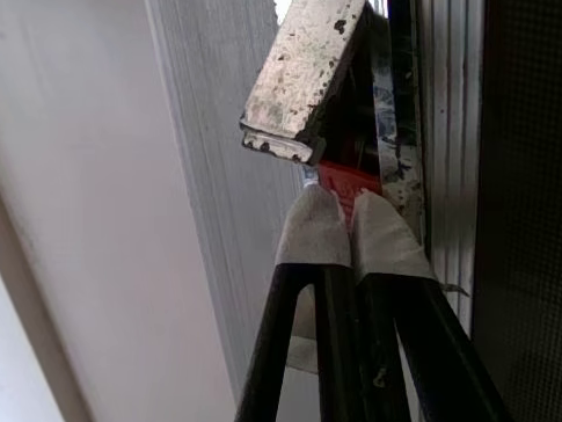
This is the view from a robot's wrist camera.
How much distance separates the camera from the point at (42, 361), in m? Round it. about 0.93 metres
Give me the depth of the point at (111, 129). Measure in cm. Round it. about 56 centimetres
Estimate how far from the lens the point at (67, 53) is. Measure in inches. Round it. about 21 inches
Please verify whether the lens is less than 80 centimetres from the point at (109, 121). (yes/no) yes
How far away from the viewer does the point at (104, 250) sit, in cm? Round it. about 67 centimetres
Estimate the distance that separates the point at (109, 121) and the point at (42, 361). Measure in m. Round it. about 0.48 metres
